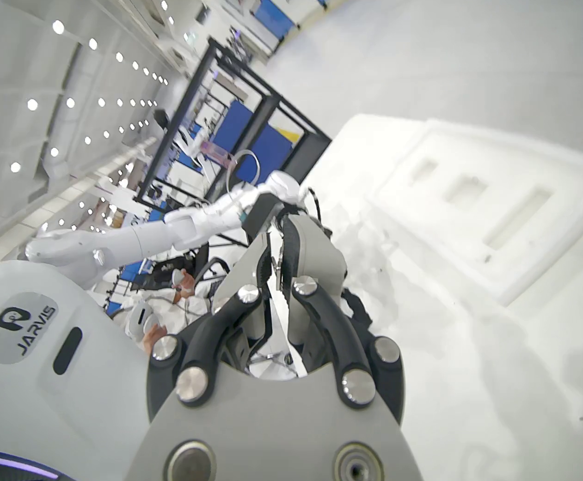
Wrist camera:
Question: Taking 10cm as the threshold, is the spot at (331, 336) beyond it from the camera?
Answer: no

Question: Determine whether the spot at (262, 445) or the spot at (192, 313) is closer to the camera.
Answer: the spot at (262, 445)

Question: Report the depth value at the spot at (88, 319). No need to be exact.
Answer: 31cm

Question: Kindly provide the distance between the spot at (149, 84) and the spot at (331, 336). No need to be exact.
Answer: 707cm

